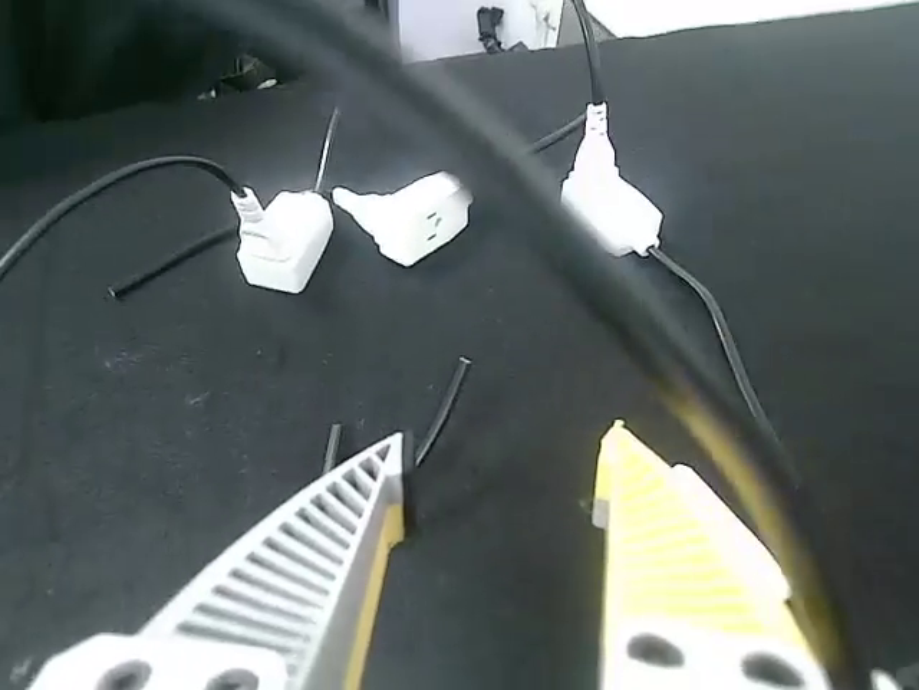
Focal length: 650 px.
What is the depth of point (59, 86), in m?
0.41
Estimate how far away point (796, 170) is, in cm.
38.7
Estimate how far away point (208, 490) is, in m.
0.25
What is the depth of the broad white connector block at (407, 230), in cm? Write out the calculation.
Physical size ≈ 3.6 cm
Endpoints: (401, 189), (412, 263)
Size in pixels = √((412 - 401)² + (263 - 189)²) = 75 px
Depth = focal length · physical size / size in pixels = 650 · 3.6 / 75 = 31.2 cm
